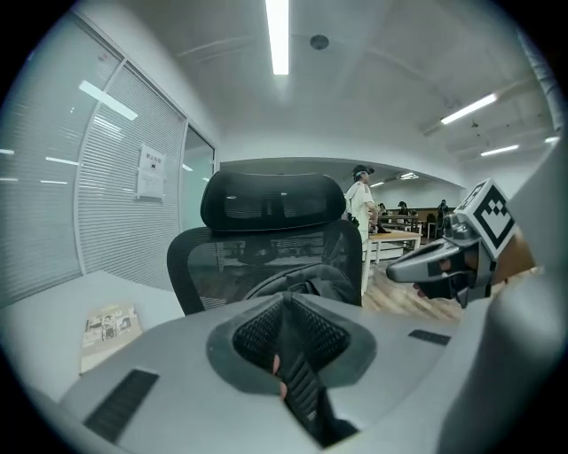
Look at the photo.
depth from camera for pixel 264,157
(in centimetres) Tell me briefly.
The depth of pixel 264,157 is 234 centimetres.
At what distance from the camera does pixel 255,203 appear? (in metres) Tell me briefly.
From where the picture was taken, pixel 255,203 is about 0.31 metres away.
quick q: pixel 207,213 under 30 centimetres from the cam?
yes
